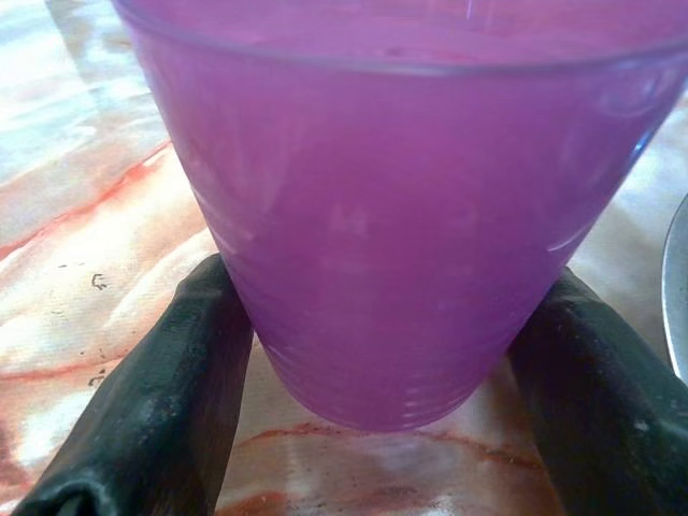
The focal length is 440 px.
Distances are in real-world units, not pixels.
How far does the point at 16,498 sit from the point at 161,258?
7.4 cm

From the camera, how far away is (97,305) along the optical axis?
0.434 ft

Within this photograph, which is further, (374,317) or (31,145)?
(31,145)

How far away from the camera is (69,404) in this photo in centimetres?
10.9

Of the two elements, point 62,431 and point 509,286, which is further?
point 62,431

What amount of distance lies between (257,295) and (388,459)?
5.1cm

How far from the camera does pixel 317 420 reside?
3.97 inches

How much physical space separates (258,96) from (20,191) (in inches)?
6.94

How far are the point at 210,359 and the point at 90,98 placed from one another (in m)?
0.236

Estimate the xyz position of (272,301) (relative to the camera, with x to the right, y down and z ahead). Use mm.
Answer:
(-12, 7, 66)

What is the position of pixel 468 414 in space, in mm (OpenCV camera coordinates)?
(27, 37, 101)

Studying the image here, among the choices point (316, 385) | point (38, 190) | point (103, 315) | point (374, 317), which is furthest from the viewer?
point (38, 190)

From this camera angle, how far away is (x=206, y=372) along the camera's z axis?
0.062m

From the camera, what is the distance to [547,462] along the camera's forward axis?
71mm

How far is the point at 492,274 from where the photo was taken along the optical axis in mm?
59

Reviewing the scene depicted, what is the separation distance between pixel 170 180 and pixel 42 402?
0.098 m

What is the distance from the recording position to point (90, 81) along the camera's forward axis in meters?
0.256

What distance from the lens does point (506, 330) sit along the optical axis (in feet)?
0.246

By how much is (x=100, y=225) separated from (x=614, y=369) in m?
0.165

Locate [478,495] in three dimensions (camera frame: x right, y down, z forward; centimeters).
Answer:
(2.6, 5.0, 8.9)

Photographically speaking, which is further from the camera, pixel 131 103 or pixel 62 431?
pixel 131 103

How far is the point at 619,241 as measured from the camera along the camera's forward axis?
13.7 centimetres

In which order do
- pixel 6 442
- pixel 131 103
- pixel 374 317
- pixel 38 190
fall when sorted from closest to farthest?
pixel 374 317, pixel 6 442, pixel 38 190, pixel 131 103
